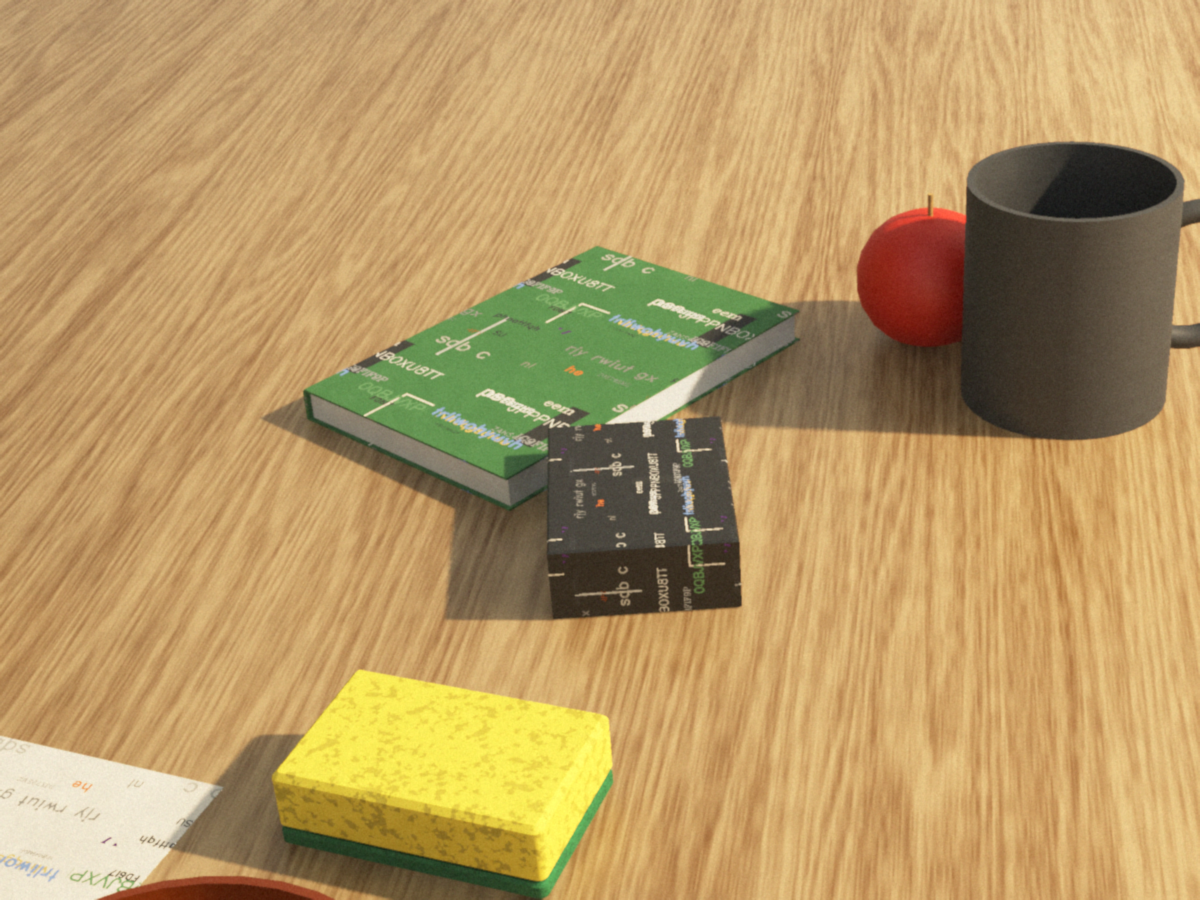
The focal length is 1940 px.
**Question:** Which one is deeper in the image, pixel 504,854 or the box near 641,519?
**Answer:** box near 641,519

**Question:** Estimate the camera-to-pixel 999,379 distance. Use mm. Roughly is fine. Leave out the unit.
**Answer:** 795

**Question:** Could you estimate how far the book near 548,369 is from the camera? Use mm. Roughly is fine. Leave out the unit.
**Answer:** 845

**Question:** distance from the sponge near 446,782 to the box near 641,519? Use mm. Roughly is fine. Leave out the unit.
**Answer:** 154

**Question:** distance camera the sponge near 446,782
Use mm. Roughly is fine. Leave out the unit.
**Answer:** 586

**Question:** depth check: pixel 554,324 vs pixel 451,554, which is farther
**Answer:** pixel 554,324

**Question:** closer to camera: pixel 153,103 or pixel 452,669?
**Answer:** pixel 452,669

